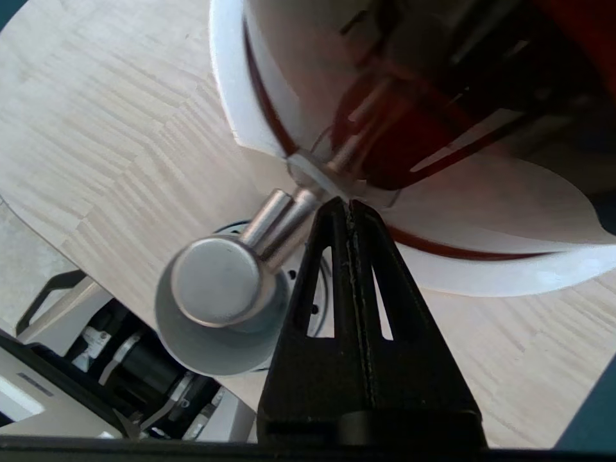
If you measured straight from the cup at (215, 352) to the tap at (219, 280) with a ruler, what would you get, in m? Number only.
0.125
Of the cup at (215, 352) and the surface at (131, 281), which one is farther from the camera?
surface at (131, 281)
Identify the one closer to the camera: the tap at (219, 280) or the surface at (0, 317).
tap at (219, 280)
Is the surface at (197, 292) set back farther from the camera than the surface at (125, 91)? True or false?
False.
Depth to the surface at (28, 376), please. [m] Number only.
0.401
Can you tell how far the surface at (501, 343) is from the camera, in m? Number only.
0.366
How far into the scene is the surface at (218, 158), counting from the camera, in m? Number only.
0.385
